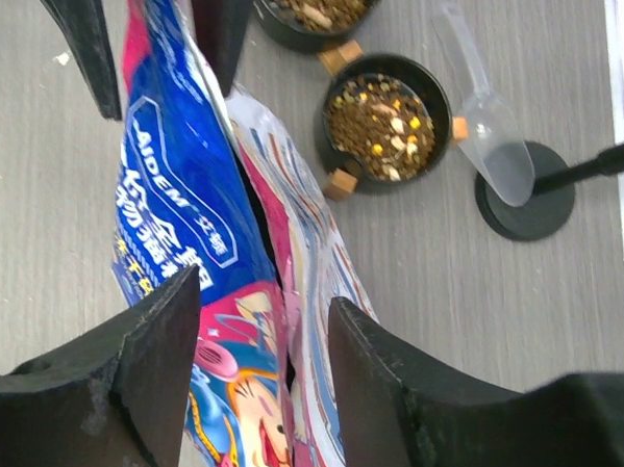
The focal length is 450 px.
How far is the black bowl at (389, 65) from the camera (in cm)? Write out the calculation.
Actual size ≈ 13.3 cm
Edges: (316, 122), (451, 122)
Apparent size = 451 − 316 = 135 px
Distance = focal length × actual size / apparent size = 450 × 13.3 / 135 = 44.3 cm
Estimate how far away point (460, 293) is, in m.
0.468
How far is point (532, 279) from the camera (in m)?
0.481
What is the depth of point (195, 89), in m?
0.131
